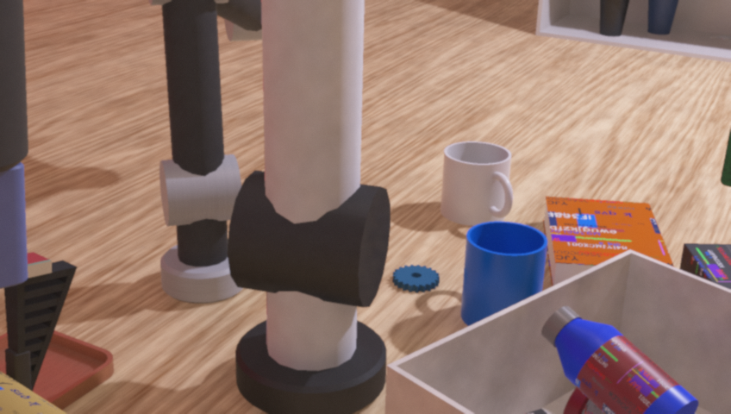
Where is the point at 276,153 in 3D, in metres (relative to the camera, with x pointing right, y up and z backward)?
(-0.070, 0.042, -0.775)

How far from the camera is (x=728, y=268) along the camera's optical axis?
102.7 centimetres

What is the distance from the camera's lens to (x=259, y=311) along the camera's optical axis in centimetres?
100.6

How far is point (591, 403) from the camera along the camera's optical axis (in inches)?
29.55

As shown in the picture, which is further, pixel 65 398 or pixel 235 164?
pixel 235 164

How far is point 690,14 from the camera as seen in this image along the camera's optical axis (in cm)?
219.9

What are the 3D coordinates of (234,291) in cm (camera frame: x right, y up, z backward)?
(-13.7, -8.9, -102.7)

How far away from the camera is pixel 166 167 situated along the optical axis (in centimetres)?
97.9

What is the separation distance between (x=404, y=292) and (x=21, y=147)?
72.5 cm

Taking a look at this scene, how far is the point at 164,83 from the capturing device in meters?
1.75

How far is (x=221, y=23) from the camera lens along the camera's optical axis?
217.9cm

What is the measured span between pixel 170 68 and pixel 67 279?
1.898 ft

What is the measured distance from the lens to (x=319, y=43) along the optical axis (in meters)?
0.73

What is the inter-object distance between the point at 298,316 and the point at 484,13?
5.448 ft

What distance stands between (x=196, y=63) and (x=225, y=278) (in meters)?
0.22

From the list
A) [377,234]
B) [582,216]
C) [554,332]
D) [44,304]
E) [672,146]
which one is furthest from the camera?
[672,146]

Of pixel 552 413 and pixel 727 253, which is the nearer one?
pixel 552 413
